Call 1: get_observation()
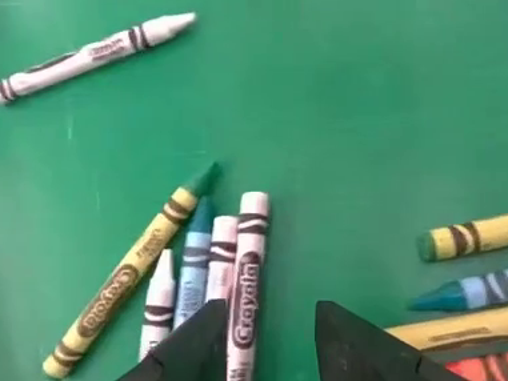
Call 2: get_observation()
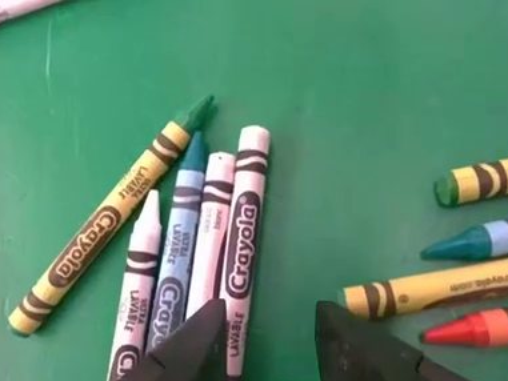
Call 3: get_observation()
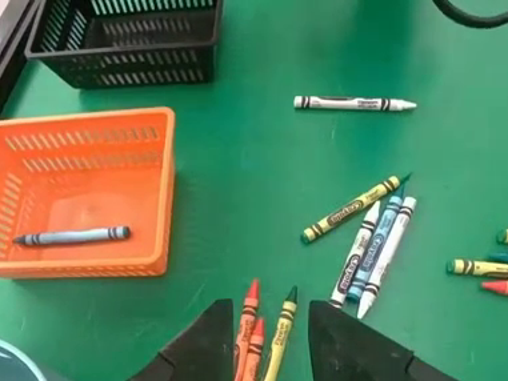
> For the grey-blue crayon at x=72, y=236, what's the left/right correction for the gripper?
13.0 cm left
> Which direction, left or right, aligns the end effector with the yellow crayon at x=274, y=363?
right
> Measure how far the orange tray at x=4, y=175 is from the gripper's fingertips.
around 29.8 cm
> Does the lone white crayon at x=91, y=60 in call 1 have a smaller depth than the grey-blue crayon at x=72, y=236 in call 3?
yes
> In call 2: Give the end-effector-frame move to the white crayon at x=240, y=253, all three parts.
0.8 cm left / 1.3 cm up / 1.3 cm forward
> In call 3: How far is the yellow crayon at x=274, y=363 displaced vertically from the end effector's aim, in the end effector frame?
10.6 cm down
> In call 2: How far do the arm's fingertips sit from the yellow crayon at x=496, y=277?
around 5.4 cm
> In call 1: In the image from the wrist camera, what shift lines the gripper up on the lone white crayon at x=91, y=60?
6.6 cm left / 6.5 cm up
